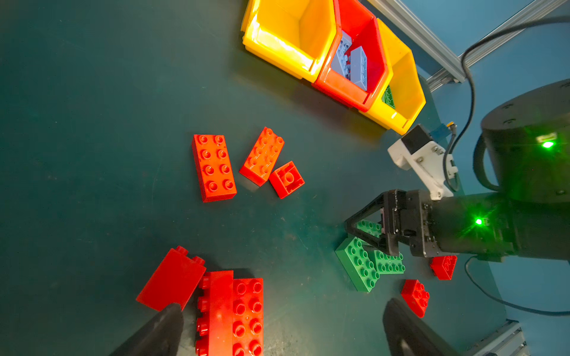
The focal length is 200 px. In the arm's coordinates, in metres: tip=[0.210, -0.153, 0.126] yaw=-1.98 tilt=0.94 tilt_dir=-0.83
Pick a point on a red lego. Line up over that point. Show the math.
Red lego: pixel (173, 282)
Spot straight below the gripper: (226, 292)
Offset right in the image ~ -0.042 m
Offset up in the image ~ 0.008 m
Image right, in the arm's axes = (cos(yaw), sin(yaw)) = (cos(-1.98), sin(-1.98)) = (-0.398, -0.917)
Image up, in the arm's axes = (-sin(yaw), cos(yaw)) = (0.917, -0.398)
Move = offset right * image right + offset up * image up = -0.042 * (-0.398, -0.917) + 0.008 * (0.917, -0.398) = (0.024, 0.035) m
Target = tip + move = (0.210, -0.153) + (0.024, 0.035) = (0.234, -0.118) m
Length of the move = sqrt(0.024**2 + 0.035**2) = 0.042 m
Lined up to begin with (within 0.02 m)? 0.042 >= 0.02, so no
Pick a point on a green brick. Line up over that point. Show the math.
Green brick: pixel (353, 256)
Spot straight below the gripper: (226, 292)
Offset right in the image ~ 0.169 m
Offset up in the image ~ 0.032 m
Image right, in the arm's axes = (cos(yaw), sin(yaw)) = (cos(-1.98), sin(-1.98)) = (-0.398, -0.917)
Image up, in the arm's axes = (-sin(yaw), cos(yaw)) = (0.917, -0.398)
Move = offset right * image right + offset up * image up = 0.169 * (-0.398, -0.917) + 0.032 * (0.917, -0.398) = (-0.038, -0.168) m
Target = tip + move = (0.210, -0.153) + (-0.038, -0.168) = (0.172, -0.321) m
Length of the move = sqrt((-0.038)**2 + (-0.168)**2) = 0.172 m
Lined up to begin with (within 0.02 m)? 0.172 >= 0.02, so no
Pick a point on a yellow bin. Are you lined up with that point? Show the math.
Yellow bin: pixel (289, 28)
Spot straight below the gripper: (226, 292)
Offset right in the image ~ 0.083 m
Offset up in the image ~ 0.399 m
Image right, in the arm's axes = (cos(yaw), sin(yaw)) = (cos(-1.98), sin(-1.98)) = (-0.398, -0.917)
Image up, in the arm's axes = (-sin(yaw), cos(yaw)) = (0.917, -0.398)
Move = offset right * image right + offset up * image up = 0.083 * (-0.398, -0.917) + 0.399 * (0.917, -0.398) = (0.333, -0.235) m
Target = tip + move = (0.210, -0.153) + (0.333, -0.235) = (0.543, -0.388) m
Length of the move = sqrt(0.333**2 + (-0.235)**2) = 0.408 m
Lined up (within 0.02 m)? 0.408 >= 0.02, so no
